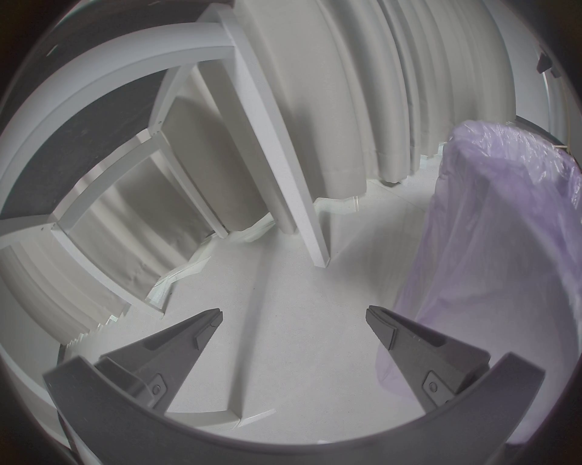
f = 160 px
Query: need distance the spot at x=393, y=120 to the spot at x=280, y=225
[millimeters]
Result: Around 370 mm
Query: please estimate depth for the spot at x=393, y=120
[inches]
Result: Around 10.7 in
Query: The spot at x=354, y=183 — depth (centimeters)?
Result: Around 37.5 cm
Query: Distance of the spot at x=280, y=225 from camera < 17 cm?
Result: No
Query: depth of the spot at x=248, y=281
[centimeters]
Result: Around 35.1 cm
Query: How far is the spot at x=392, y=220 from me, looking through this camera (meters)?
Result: Around 0.328 m
